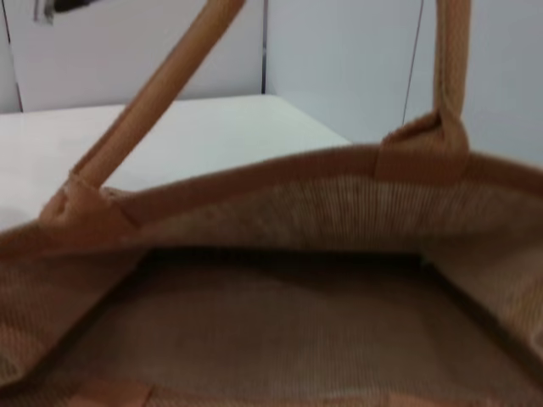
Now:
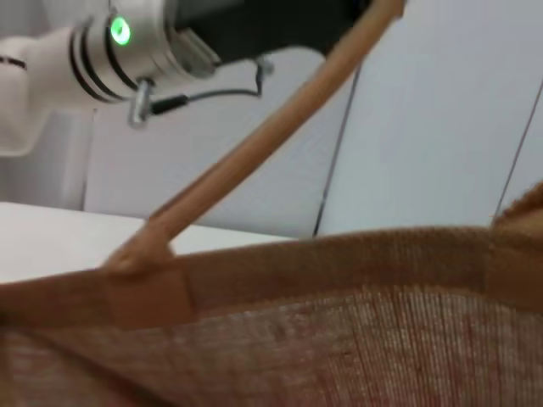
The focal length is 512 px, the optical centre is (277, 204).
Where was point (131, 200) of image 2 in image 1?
[70, 91]
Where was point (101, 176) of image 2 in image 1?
[32, 72]
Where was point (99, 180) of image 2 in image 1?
[31, 76]
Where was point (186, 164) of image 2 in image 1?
[115, 41]
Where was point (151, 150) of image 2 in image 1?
[74, 33]
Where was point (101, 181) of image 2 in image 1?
[33, 78]
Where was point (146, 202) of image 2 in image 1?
[86, 90]
